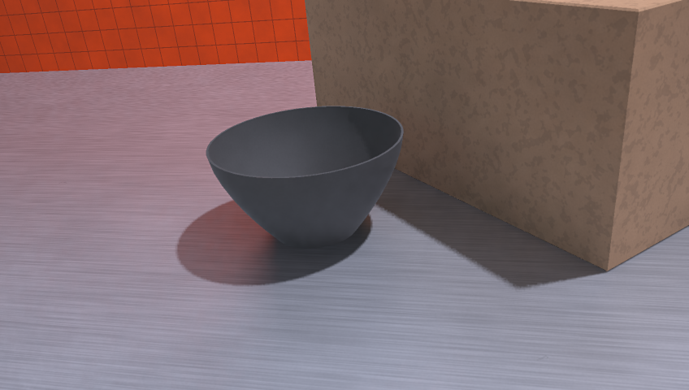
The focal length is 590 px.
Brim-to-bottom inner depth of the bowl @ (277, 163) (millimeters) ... 47 millimeters
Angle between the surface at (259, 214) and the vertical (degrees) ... 29 degrees
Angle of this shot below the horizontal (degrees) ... 26 degrees
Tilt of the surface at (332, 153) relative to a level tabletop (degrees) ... 62 degrees
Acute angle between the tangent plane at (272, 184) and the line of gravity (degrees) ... 11 degrees
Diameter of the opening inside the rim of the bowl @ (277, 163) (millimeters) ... 93 millimeters
